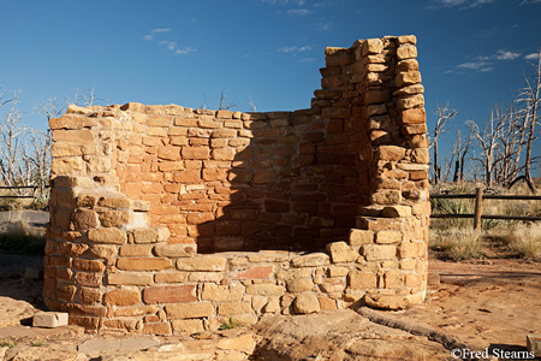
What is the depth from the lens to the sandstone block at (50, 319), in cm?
476.2
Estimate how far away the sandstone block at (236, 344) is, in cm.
441.8
